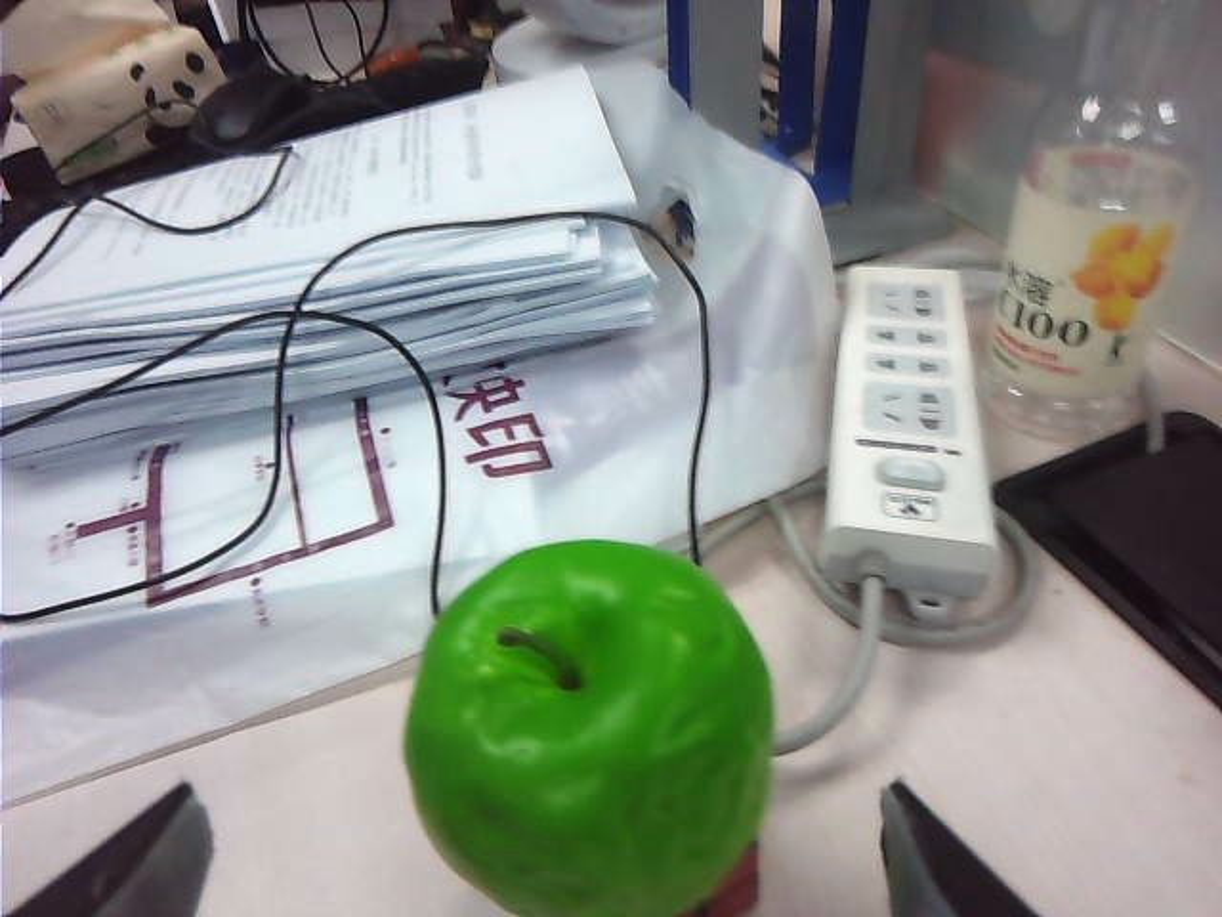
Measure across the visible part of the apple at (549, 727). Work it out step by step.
Actual size ≈ 7.5 cm
Endpoints: (405, 727), (772, 727)
Apparent size = 772 - 405 = 367 px
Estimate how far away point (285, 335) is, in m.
0.365
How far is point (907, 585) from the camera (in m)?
0.307
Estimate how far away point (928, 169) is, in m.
0.550
